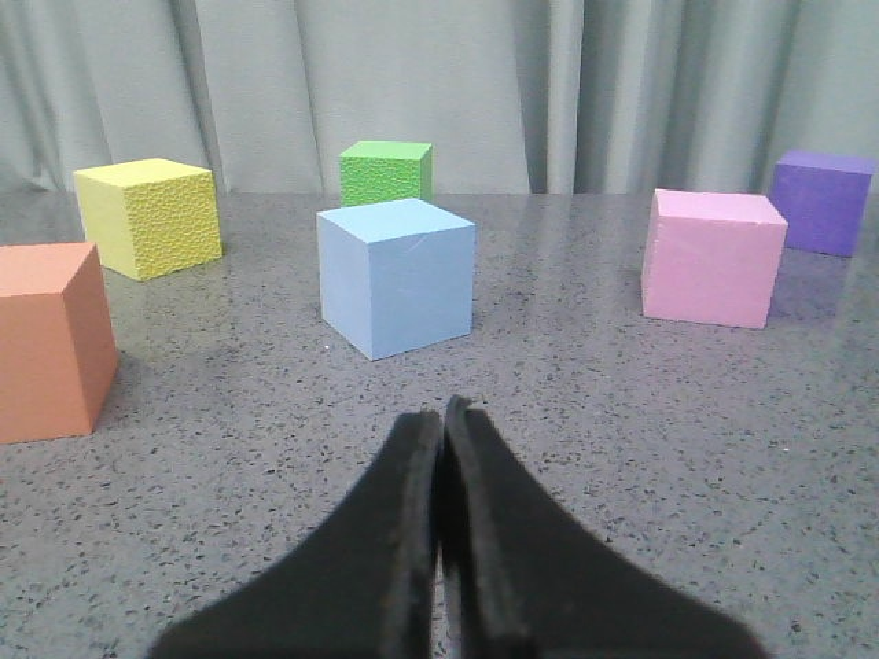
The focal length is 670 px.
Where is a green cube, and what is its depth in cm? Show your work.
Location: (386, 172)
Endpoints: (339, 174), (431, 174)
Size in the image = 431 − 339 = 92 px
Real size ≈ 7.0 cm
Distance = focal length × real size / size in the image = 670 × 7.0 / 92 = 51.0 cm
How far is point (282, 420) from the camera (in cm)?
27.8
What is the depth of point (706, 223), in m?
0.35
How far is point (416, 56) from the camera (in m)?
0.59
